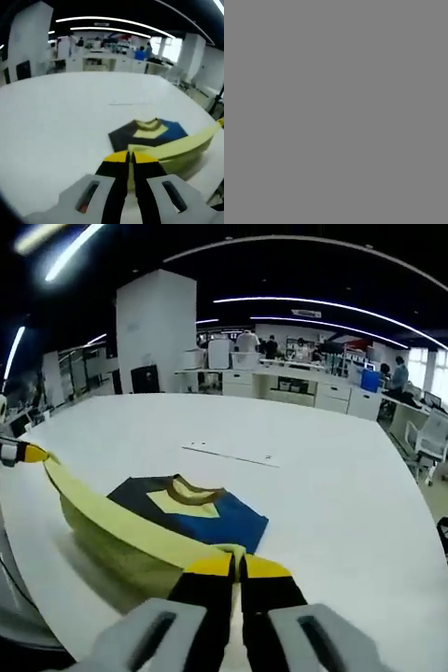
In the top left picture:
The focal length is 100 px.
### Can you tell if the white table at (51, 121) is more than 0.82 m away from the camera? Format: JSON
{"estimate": false}

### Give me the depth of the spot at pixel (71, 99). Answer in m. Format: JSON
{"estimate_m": 0.52}

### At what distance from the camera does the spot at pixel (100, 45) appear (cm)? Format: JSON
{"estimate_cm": 477}

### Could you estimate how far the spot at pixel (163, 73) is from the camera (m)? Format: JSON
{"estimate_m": 2.23}

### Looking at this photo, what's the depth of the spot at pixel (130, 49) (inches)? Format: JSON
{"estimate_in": 97}

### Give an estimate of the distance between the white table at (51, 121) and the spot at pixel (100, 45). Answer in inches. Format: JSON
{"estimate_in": 230}

